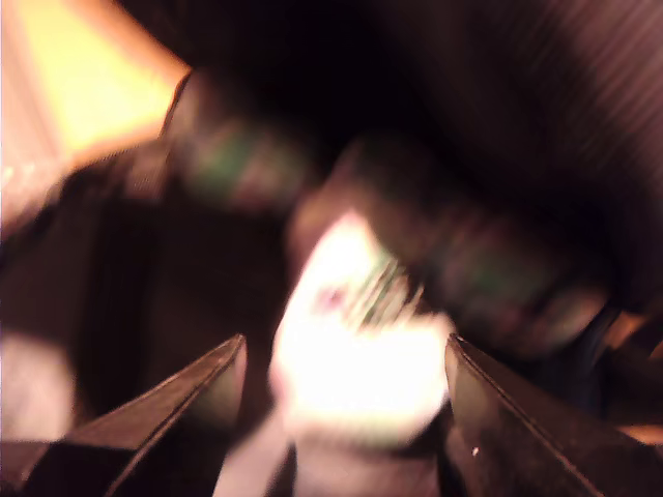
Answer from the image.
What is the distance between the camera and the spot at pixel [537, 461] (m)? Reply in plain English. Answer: The estimated depth of the spot at pixel [537, 461] from the camera is 0.084 metres.
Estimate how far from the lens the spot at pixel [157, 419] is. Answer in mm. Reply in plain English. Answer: In camera coordinates, the spot at pixel [157, 419] has a depth of 85 millimetres.
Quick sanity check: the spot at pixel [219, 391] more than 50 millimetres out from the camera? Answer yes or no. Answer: Yes
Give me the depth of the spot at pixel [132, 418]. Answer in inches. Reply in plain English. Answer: Seen from the camera, the spot at pixel [132, 418] lies at a depth of 3.4 inches.
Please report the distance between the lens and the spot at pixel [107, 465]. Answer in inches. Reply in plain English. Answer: The depth of the spot at pixel [107, 465] is 2.7 inches.
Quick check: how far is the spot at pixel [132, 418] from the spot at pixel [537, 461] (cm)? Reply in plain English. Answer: distance from the spot at pixel [132, 418] to the spot at pixel [537, 461] is roughly 7.3 centimetres
